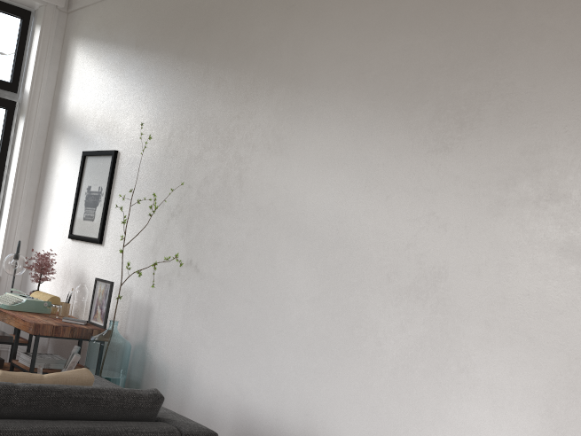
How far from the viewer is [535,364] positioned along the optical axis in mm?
3442

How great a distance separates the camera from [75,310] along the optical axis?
6149 mm

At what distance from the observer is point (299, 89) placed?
195 inches

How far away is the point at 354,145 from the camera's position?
4.50 m

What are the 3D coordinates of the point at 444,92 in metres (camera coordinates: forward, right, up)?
(4.08, 0.78, 0.63)

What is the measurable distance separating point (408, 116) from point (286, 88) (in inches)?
42.5

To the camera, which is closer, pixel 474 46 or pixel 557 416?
pixel 557 416

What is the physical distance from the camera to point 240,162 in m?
5.29

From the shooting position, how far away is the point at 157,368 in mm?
5634

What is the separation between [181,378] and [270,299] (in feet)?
3.43

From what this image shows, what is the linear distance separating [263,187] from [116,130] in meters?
2.20

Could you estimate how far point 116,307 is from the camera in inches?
225

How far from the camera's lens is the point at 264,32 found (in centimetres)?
534

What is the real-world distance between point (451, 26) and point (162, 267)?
2.78 metres

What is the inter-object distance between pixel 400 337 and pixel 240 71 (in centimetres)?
236

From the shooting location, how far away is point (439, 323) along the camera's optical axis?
385cm

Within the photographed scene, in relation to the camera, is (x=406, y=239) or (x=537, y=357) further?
(x=406, y=239)

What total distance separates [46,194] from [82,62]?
4.39ft

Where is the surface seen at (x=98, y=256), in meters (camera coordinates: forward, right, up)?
(6.60, -1.63, -0.33)

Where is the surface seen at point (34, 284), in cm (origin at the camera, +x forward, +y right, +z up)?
(752, -251, -65)

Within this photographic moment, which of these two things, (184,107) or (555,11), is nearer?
(555,11)

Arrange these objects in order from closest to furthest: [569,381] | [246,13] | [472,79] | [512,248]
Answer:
[569,381]
[512,248]
[472,79]
[246,13]

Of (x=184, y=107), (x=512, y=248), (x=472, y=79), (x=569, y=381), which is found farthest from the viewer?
(x=184, y=107)
